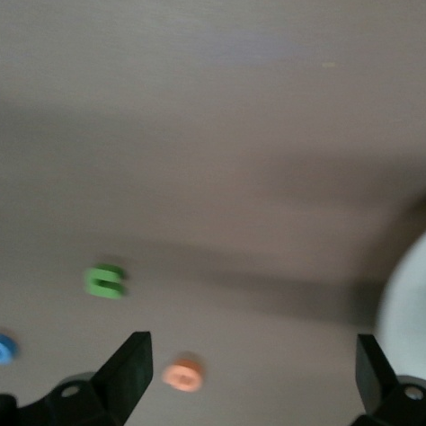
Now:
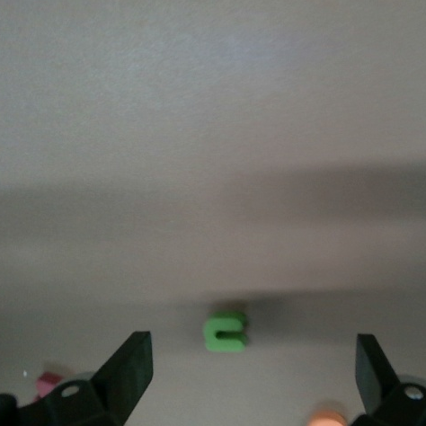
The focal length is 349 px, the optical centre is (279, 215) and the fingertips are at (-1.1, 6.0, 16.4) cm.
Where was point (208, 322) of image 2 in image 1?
[92, 271]
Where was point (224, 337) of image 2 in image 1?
[104, 285]
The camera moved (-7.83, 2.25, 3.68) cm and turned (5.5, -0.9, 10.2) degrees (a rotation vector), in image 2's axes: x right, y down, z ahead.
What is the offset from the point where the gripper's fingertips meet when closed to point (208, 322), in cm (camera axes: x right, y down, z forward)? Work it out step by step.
Match in image 1: (92, 271)
Lens distortion: small
Without the rotation = (92, 271) rotated by (-5.5, 0.9, -10.2) degrees = (110, 338)
Disparity in x = 110 - 208 = -98 px
Pixels from centre = 110 - 279 = -169 px
Depth = (focal length · move right - pixels from centre · move ahead) / disparity = (349 · (-7.83) - (-169) · 3.68) / (-98) = (-2732.67 - (-621.92)) / (-98) = -2110.75 / (-98) = 21.5 cm
Right of the camera = (x - centre x) · depth / focal length = (208 - 279) · 21.5 / 349 = -4.4 cm
Down from the camera = (y - centre y) · depth / focal length = (322 - 215) · 21.5 / 349 = 6.6 cm
From the fingertips = (right, down, depth) - fingertips = (-4.4, 6.6, 21.5) - (-1.1, 6.0, 16.4) = (-3.3, 0.6, 5.1) cm
Would the fingertips close on that exact spot? no
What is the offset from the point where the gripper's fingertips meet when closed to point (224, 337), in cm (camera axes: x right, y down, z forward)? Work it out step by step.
Match in image 1: (104, 285)
Lens distortion: small
Without the rotation = (104, 285) rotated by (-5.5, 0.9, -10.2) degrees = (124, 350)
Disparity in x = 124 - 224 = -100 px
Pixels from centre = 124 - 279 = -155 px
Depth = (focal length · move right - pixels from centre · move ahead) / disparity = (349 · (-7.83) - (-155) · 3.68) / (-100) = (-2732.67 - (-570.4)) / (-100) = -2162.27 / (-100) = 21.6 cm
Right of the camera = (x - centre x) · depth / focal length = (224 - 279) · 21.6 / 349 = -3.4 cm
Down from the camera = (y - centre y) · depth / focal length = (337 - 215) · 21.6 / 349 = 7.6 cm
From the fingertips = (right, down, depth) - fingertips = (-3.4, 7.6, 21.6) - (-1.1, 6.0, 16.4) = (-2.3, 1.6, 5.2) cm
Would the fingertips close on that exact spot? no
